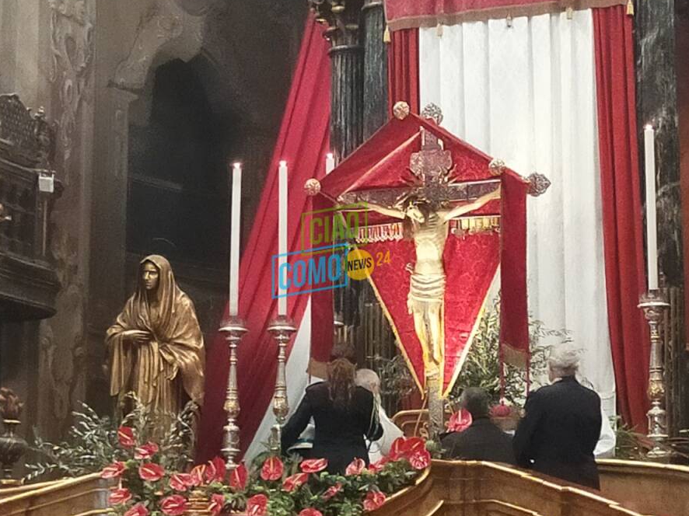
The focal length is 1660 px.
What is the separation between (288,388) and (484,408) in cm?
417

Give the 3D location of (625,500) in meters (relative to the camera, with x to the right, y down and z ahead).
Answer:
(1.26, 1.09, 7.42)

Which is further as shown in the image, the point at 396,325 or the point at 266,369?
the point at 266,369

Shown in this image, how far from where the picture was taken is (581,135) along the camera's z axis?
11024mm

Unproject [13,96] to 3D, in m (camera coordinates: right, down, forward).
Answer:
(-2.37, -1.16, 11.85)

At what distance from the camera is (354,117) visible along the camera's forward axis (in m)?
11.9

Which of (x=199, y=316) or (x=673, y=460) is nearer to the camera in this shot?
(x=673, y=460)

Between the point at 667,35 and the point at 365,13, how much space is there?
2.21m

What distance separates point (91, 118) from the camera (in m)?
12.8

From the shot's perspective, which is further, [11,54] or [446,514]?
[11,54]

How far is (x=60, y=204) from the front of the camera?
40.7 feet

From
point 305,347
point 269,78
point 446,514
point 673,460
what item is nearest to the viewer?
point 446,514

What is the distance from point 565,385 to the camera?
775 cm

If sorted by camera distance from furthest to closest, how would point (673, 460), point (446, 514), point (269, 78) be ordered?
point (269, 78) > point (673, 460) > point (446, 514)

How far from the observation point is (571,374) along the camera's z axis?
25.6ft

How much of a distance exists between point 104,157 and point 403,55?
8.93 feet

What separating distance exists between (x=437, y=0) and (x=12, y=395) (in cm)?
398

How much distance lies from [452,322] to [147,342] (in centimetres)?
228

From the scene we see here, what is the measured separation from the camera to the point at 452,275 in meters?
9.81

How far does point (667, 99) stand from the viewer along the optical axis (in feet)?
35.2

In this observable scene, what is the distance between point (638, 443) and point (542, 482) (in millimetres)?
3057

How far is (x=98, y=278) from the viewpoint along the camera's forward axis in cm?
1272

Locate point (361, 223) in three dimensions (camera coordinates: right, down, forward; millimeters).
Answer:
(100, -207, 9938)
